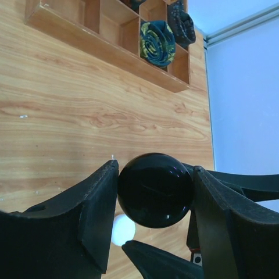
Prompt: Determine whether the round black case at (154, 194) is positioned farther from the camera than the wooden compartment tray at (107, 51). Return a boolean.
Response: False

Prompt: Depth estimate for point (117, 219), please. Tell me briefly.
Response: Depth: 36.4 centimetres.

Prompt: depth of point (258, 83)
Tell me briefly.
Response: Depth: 67.6 centimetres.

Prompt: Give me the range from the camera to point (43, 17). Tell me briefly.
Response: 30.2 centimetres or so.

